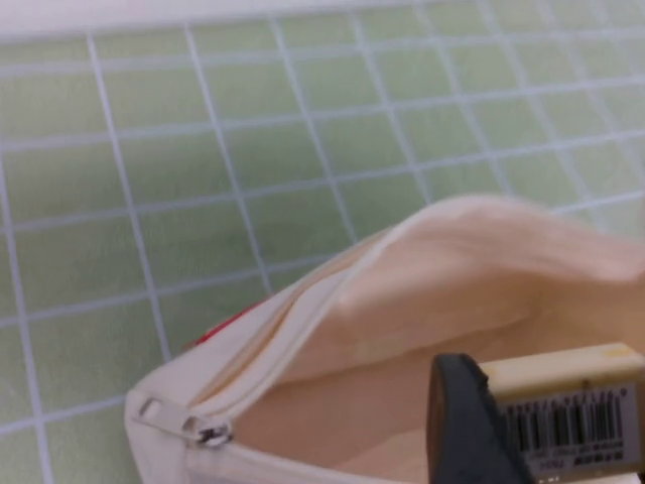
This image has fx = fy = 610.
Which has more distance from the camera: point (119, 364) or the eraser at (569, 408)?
point (119, 364)
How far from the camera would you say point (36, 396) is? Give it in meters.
around 0.234 m
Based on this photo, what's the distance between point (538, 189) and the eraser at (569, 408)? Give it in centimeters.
around 27.8 cm
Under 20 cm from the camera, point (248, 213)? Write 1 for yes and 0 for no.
0
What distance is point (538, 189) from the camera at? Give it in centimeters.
around 36.6 cm
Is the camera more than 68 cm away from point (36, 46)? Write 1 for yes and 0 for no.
0
